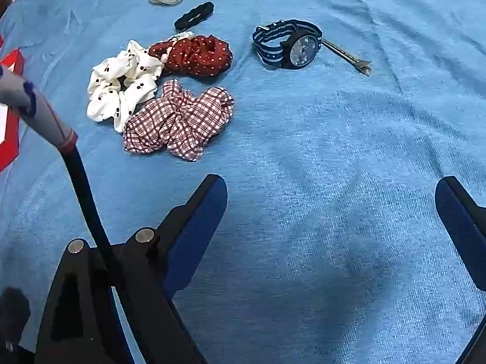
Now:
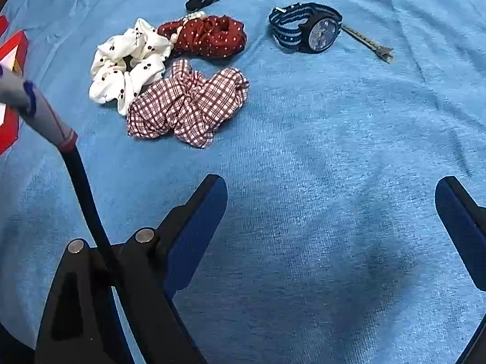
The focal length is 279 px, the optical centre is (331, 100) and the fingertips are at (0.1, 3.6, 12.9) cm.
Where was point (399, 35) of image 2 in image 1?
[377, 48]
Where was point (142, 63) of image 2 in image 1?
[135, 83]
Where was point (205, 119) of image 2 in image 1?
[194, 134]
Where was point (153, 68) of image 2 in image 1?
[146, 88]
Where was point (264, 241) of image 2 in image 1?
[252, 245]
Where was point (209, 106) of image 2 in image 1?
[198, 123]
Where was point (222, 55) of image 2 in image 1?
[209, 73]
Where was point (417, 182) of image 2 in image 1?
[392, 188]
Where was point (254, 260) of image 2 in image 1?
[244, 262]
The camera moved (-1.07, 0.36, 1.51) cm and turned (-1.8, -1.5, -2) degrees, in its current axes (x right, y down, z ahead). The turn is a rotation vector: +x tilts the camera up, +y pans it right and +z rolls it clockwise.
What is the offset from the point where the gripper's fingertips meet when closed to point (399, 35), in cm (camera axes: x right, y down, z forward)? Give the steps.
Match in image 1: (377, 48)
Lens distortion: too large to triangulate
Depth ≈ 28.5 cm
Right of the camera ≈ 7.2 cm
Down from the camera ≈ -6.9 cm
Offset = (right, down, depth) - fingertips = (7.2, -6.9, 28.5) - (0.1, 3.6, 12.9) = (7.1, -10.5, 15.6) cm
Between the fingers? no
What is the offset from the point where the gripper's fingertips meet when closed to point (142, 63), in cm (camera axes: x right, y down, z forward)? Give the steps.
Match in image 1: (135, 83)
Lens distortion: too large to triangulate
Depth ≈ 19.9 cm
Right of the camera ≈ -16.4 cm
Down from the camera ≈ -3.2 cm
Offset = (right, down, depth) - fingertips = (-16.4, -3.2, 19.9) - (0.1, 3.6, 12.9) = (-16.5, -6.8, 7.0) cm
Between the fingers? no
